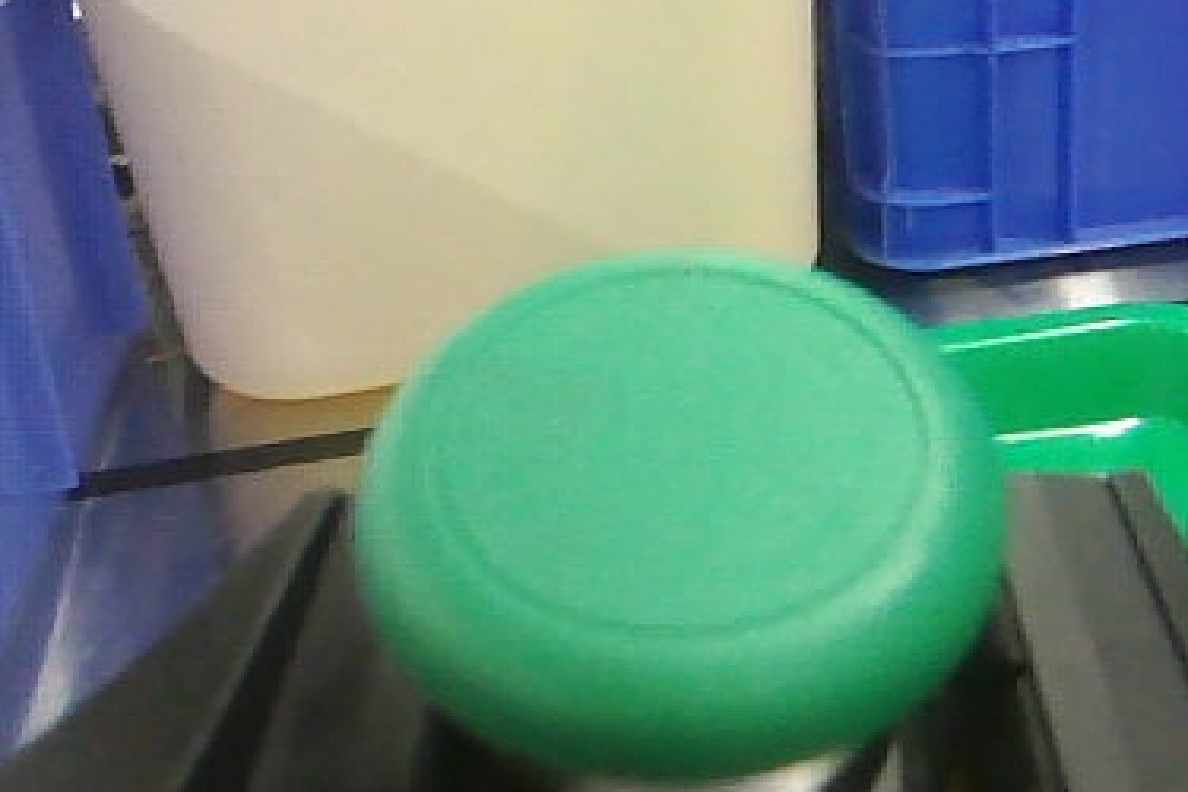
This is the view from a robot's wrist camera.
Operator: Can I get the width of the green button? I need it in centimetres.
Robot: ~3.5 cm
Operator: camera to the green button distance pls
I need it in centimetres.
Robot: ~8.3 cm
